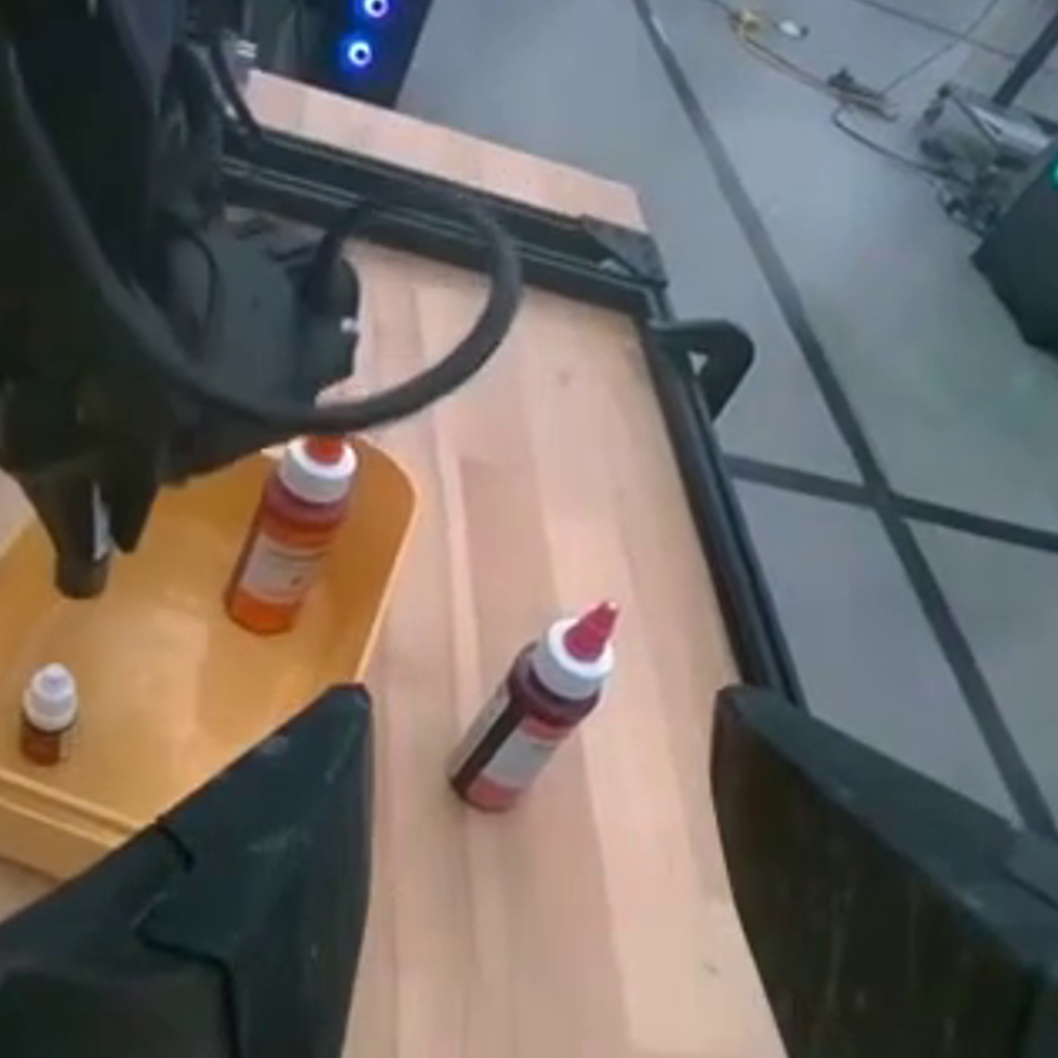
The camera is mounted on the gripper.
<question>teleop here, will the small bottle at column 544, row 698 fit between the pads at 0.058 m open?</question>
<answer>yes</answer>
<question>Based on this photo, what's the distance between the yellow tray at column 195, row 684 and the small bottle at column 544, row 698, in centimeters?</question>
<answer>It comes to 14 cm.</answer>
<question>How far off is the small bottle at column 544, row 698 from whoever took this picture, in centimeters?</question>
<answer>Approximately 41 cm.</answer>
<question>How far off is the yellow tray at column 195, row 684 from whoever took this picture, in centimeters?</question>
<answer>Roughly 44 cm.</answer>
